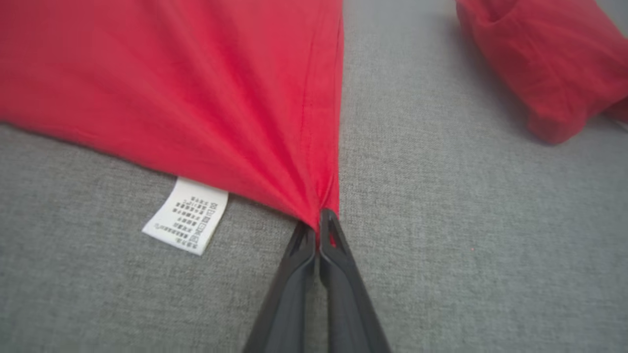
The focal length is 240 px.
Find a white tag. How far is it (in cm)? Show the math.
Location: (182, 224)
Endpoints: (170, 244), (201, 184)
Span in the image = √((201 - 170)² + (244 - 184)²) = 68 px
Physical span ≈ 2.6 cm
Depth = focal length × physical span / span in the image = 240 × 2.6 / 68 = 9.2 cm
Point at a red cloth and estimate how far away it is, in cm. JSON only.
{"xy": [188, 85], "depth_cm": 12.2}
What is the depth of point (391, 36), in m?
0.186
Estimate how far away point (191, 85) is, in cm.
12.2
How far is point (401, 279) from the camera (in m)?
0.097
